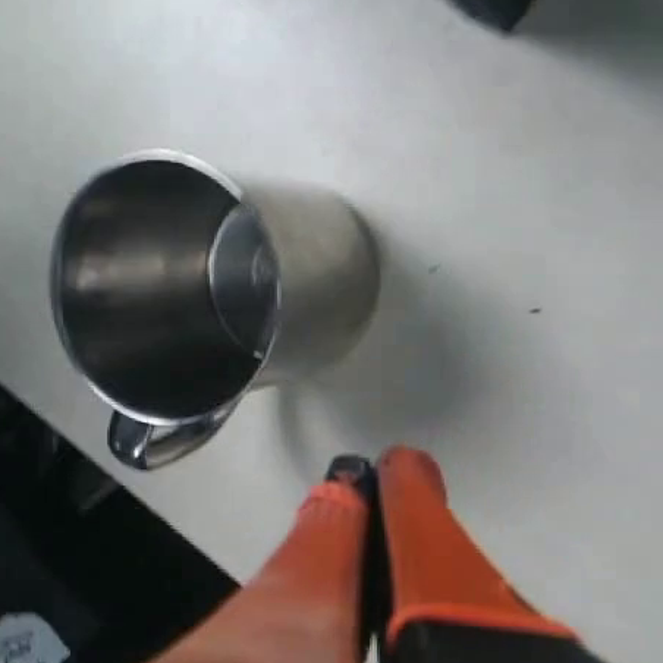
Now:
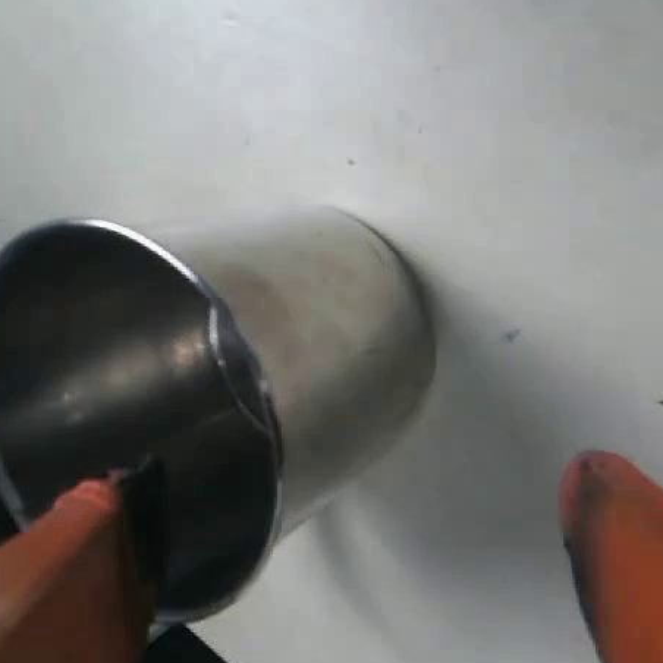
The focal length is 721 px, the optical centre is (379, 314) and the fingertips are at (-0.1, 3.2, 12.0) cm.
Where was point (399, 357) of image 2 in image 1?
[356, 280]
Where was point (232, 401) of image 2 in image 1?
[214, 312]
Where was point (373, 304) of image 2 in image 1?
[343, 243]
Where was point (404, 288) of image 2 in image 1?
[360, 237]
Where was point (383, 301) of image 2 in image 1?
[348, 243]
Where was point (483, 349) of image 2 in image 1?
[414, 280]
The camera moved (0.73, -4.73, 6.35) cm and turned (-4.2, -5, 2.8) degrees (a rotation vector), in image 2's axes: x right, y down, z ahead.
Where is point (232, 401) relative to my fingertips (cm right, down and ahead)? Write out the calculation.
Match in image 1: (214, 312)
Lens distortion: small
Corrected for the turn = (214, 312) rotated by (4.2, 5, -2.8) degrees = (278, 266)
Parallax in y = 266 - 401 = -135 px
Pixels from centre = 266 - 314 = -48 px
Depth = (focal length · move down - pixels from centre · move ahead) / parallax = (721 · (-4.73) - (-48) · 6.35) / (-135) = (-3410.33 - (-304.8)) / (-135) = -3105.53 / (-135) = 23.0 cm
Right of the camera = (x - centre x) · depth / focal length = (232 - 379) · 23.0 / 721 = -4.7 cm
Down from the camera = (y - centre y) · depth / focal length = (401 - 314) · 23.0 / 721 = 2.8 cm
Offset = (right, down, depth) - fingertips = (-4.7, 2.8, 23.0) - (-0.1, 3.2, 12.0) = (-4.6, -0.4, 11.0) cm
Would the fingertips close on that exact spot? no
